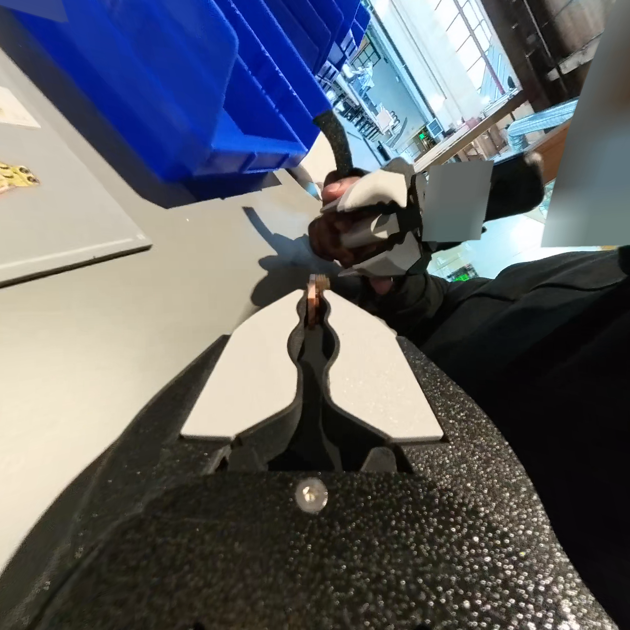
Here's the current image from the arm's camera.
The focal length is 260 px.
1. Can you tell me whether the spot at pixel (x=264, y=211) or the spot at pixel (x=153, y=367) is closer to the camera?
the spot at pixel (x=153, y=367)
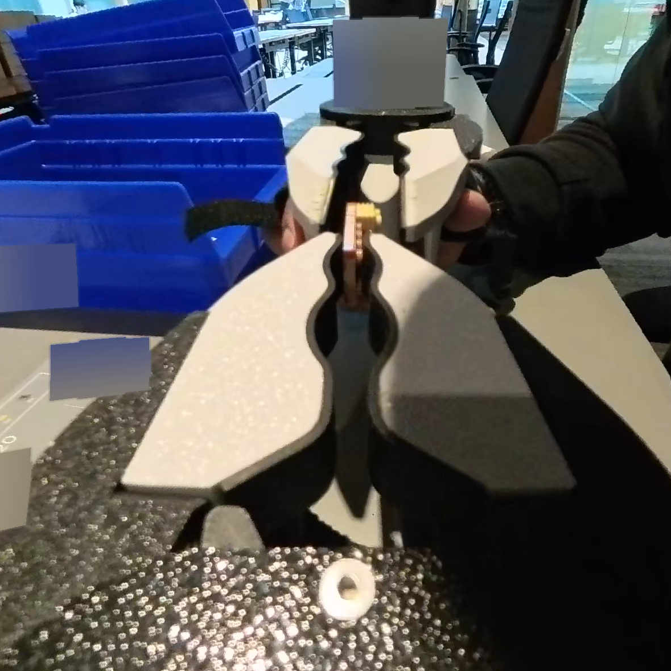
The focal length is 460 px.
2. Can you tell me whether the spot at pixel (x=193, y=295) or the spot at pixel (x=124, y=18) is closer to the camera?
the spot at pixel (x=193, y=295)
